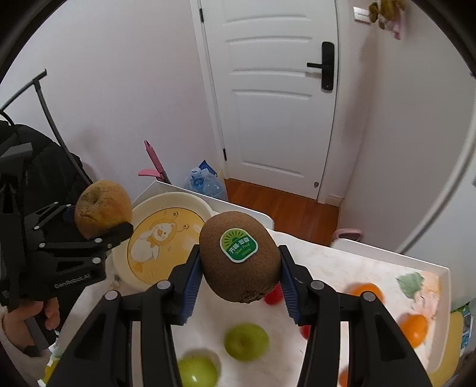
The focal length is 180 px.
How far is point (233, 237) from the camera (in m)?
0.10
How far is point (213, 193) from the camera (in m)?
0.93
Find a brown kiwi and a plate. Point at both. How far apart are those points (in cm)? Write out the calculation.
Brown kiwi: pixel (239, 256), depth ~ 9.2 cm
Plate: pixel (167, 238), depth ~ 30.7 cm
Difference across the image ~ 13.5 cm
Depth difference = 30.7 - 9.2 = 21.5 cm
Straight-line distance = sqrt(difference across the image**2 + depth difference**2) = sqrt(13.5**2 + 21.5**2) = 25.4 cm
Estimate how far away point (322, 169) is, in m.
1.11
